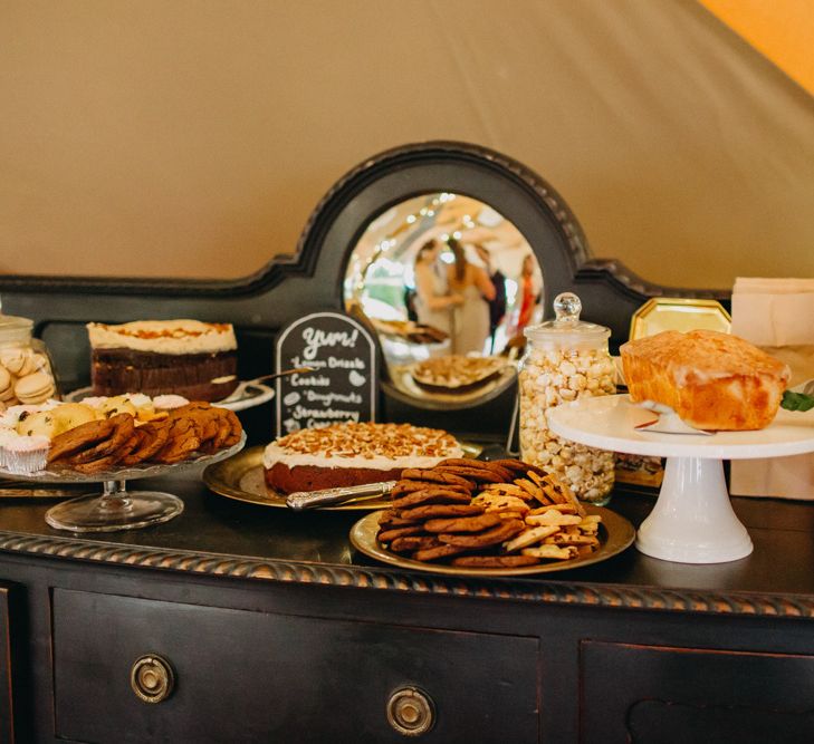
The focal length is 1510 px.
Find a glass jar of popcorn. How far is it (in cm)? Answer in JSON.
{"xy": [559, 382], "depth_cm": 197.8}
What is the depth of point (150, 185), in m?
2.71
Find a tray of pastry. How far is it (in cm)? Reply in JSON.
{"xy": [488, 523], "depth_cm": 171.4}
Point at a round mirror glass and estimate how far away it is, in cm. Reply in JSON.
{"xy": [444, 295], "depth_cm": 230.4}
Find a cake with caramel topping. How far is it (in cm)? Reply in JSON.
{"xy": [353, 454], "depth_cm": 203.5}
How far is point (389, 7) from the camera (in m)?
2.58
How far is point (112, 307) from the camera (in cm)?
247.3
